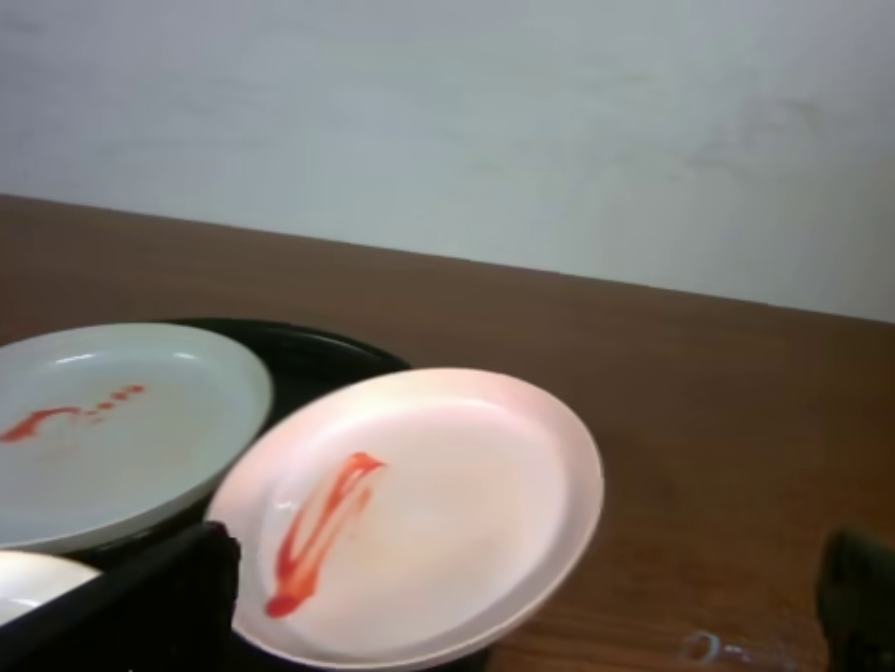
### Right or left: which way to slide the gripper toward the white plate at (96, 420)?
Going by the photo, left.

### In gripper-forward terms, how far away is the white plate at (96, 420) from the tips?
It's 22.2 centimeters.

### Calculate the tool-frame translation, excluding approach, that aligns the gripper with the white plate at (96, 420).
Move the gripper 25.0 centimeters to the left and 11.9 centimeters down.

